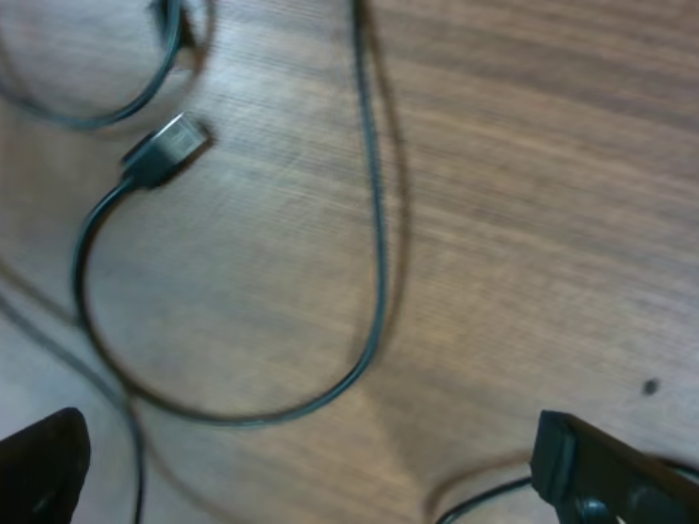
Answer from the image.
Of pixel <255, 497> and the plug located at <166, 149>, the more remote from the camera is pixel <255, 497>.
